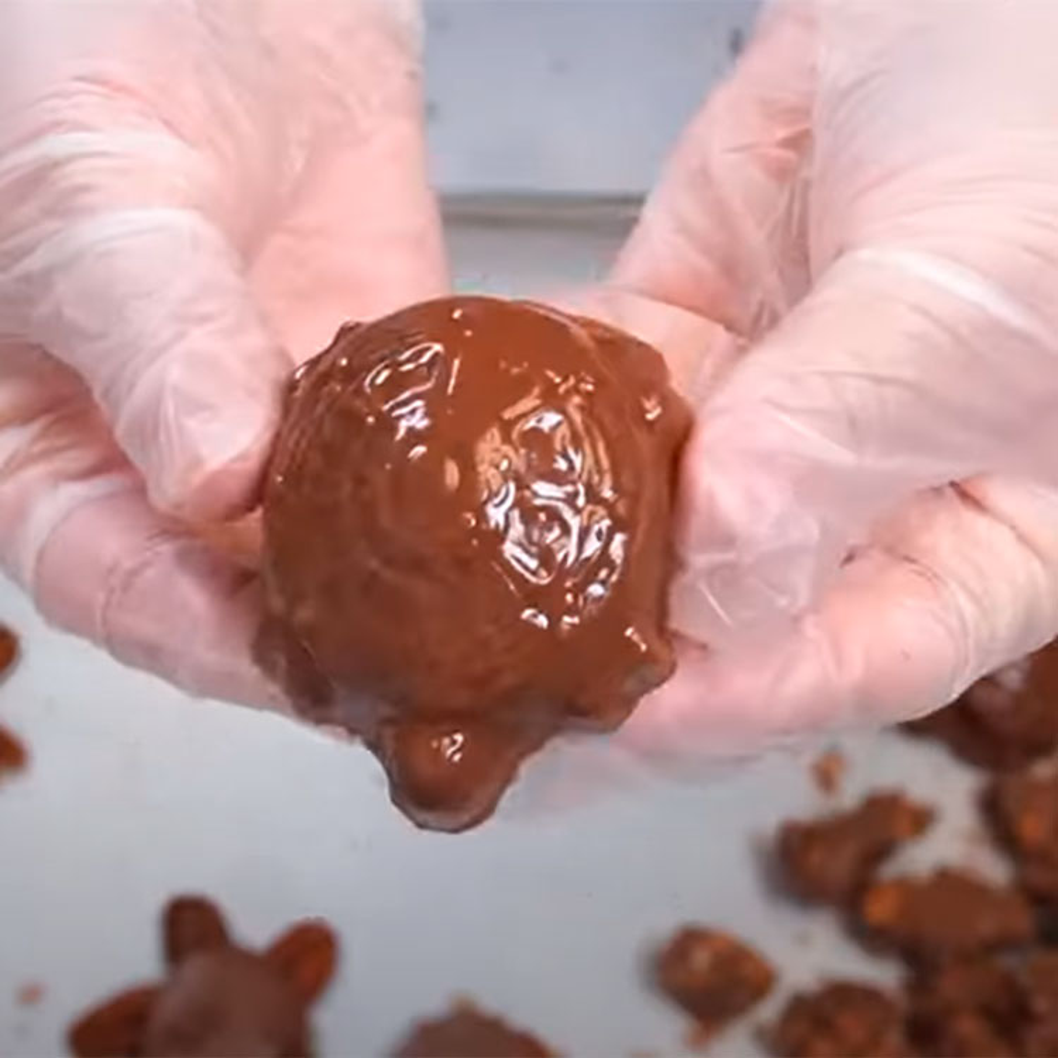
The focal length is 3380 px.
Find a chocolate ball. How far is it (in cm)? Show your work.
Position in the image: (473, 539)
Opposite edges: (418, 823), (515, 302)
Apparent span = √((515 − 418)² + (823 − 302)²) = 530 px
Real span ≈ 8.0 cm
Distance from the camera = focal length × real span ÷ apparent span = 3380 × 8.0 ÷ 530 = 51.0 cm
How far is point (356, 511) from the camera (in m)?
0.506
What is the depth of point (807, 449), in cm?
54.5
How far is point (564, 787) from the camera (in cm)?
59.7
